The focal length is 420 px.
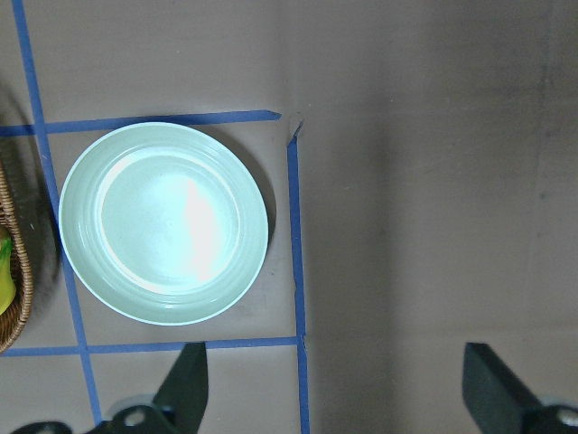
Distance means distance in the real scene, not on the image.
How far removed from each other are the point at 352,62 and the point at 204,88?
0.137 meters

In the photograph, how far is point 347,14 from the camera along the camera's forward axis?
1.217 ft

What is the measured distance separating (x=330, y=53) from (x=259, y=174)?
0.423 feet

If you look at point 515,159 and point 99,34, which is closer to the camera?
point 99,34

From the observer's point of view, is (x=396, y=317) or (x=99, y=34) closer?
(x=99, y=34)

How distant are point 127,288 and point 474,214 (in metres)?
0.356

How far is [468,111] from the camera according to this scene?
394 millimetres

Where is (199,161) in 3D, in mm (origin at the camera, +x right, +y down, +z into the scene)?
(-92, -52, 397)

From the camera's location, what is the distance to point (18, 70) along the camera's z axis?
0.383 meters

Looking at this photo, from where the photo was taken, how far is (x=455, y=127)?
1.306 feet

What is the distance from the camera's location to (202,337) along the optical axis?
46.0cm

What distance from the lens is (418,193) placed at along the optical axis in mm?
416

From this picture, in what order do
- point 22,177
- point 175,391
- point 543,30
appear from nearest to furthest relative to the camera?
point 175,391 < point 543,30 < point 22,177

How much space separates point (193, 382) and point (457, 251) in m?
0.366

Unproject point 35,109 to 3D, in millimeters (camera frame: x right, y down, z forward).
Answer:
(-244, -100, 393)

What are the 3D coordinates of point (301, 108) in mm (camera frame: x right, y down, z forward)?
(4, -100, 393)

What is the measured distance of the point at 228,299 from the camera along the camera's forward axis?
1.386 feet

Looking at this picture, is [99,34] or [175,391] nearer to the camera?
[175,391]

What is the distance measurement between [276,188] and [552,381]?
15.04 inches

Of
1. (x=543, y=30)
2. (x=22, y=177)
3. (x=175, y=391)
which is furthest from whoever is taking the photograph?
(x=22, y=177)

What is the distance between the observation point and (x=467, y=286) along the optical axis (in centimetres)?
44.3

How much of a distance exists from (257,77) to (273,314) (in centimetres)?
24.1

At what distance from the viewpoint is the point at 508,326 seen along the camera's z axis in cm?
45.7
